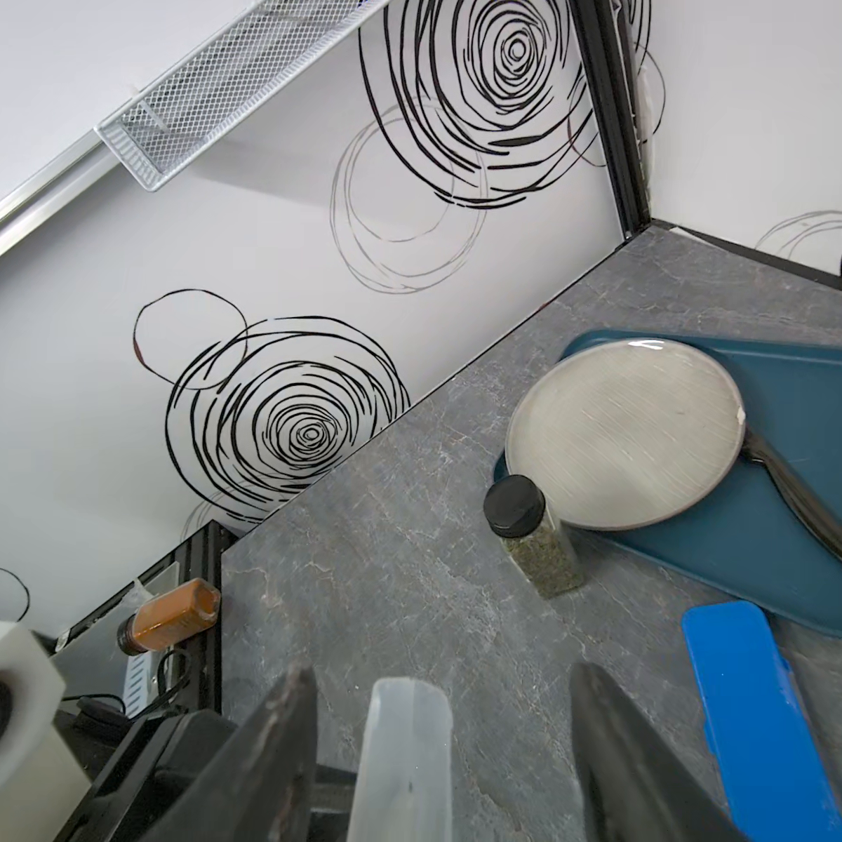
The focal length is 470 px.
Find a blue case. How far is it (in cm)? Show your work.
Position in the image: (777, 787)
Opposite edges: (710, 746), (803, 713)
Size in pixels = sqrt((803 - 710)^2 + (746 - 713)^2) = 99 px
True size: about 5.3 cm
Distance from the camera = focal length * true size / size in pixels = 470 * 5.3 / 99 = 25.2 cm
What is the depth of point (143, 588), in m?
0.650
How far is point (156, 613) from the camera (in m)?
0.533
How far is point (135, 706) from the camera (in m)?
0.507
